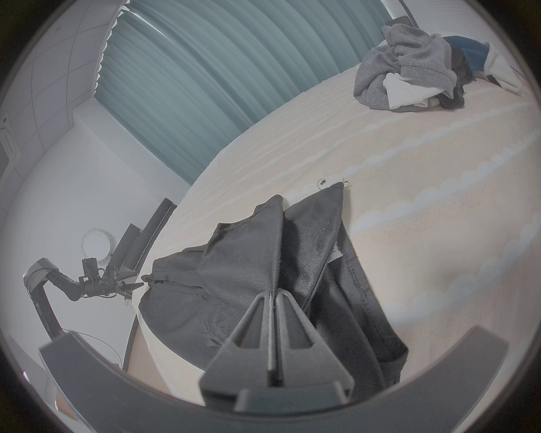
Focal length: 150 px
**Which one is more distant from the lens: pixel 318,288 or pixel 285,187?**
That's pixel 285,187.

**Camera distance of pixel 186,274? A rough figure will do.**
About 9 in.

**Find the depth of pixel 363,144. A rough figure will do.**
Somewhere near 7 in.

**Estimate depth: pixel 369,215. A rough figure will do.**
Close to 5 in.

